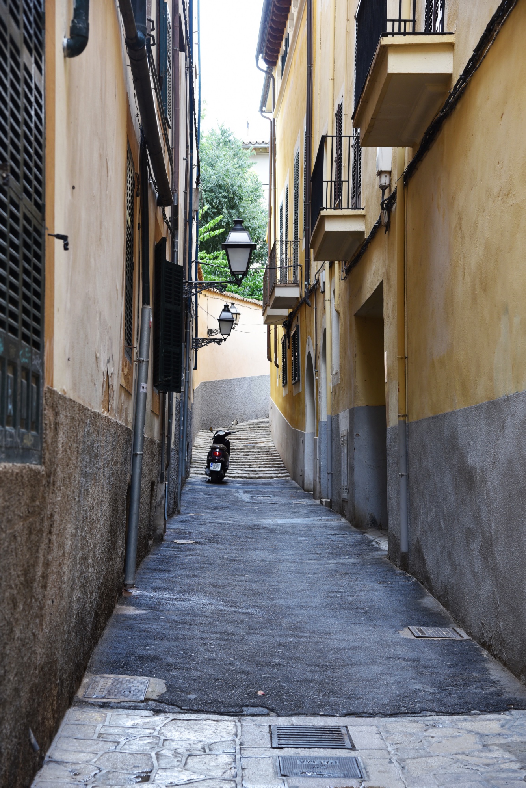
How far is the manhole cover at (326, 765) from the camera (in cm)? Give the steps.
Opposite edges: (279, 765), (360, 767)
Actual size: about 36.9 cm
Size in pixels = sqrt((360 - 279)^2 + (767 - 765)^2) = 81 px
Focal length: about 820 px
Distance = focal length * actual size / size in pixels = 820 * 36.9 / 81 = 373.6 cm
